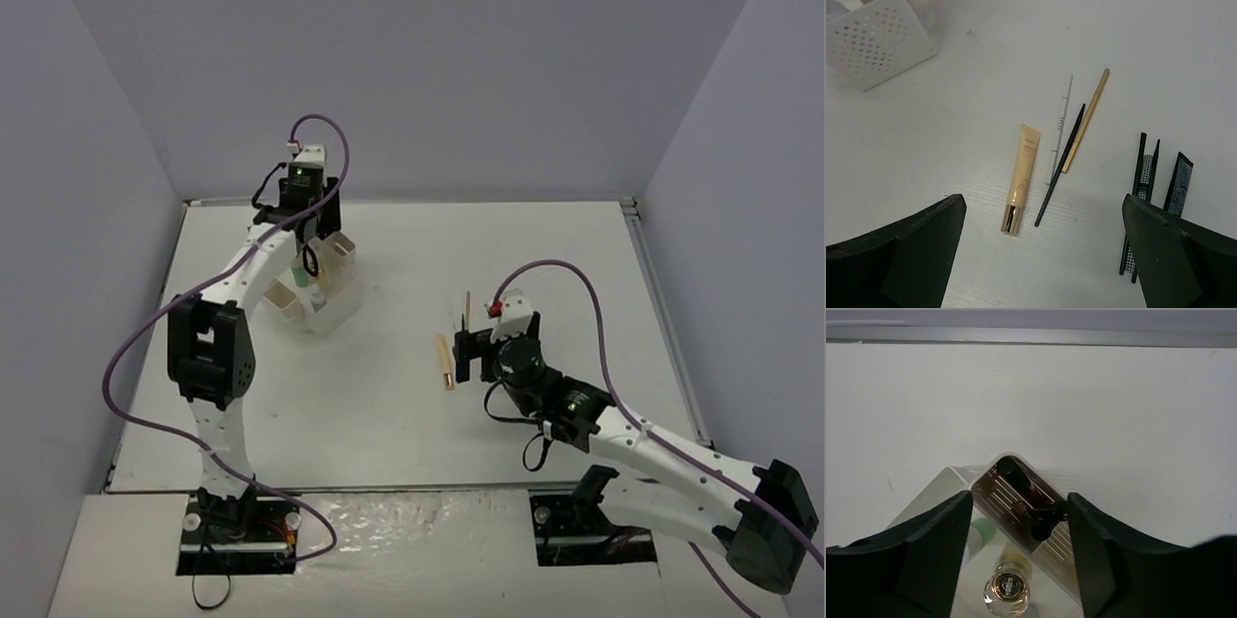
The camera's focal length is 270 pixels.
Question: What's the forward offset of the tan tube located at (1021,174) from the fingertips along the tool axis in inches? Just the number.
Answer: 4.1

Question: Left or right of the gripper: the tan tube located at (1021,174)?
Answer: left

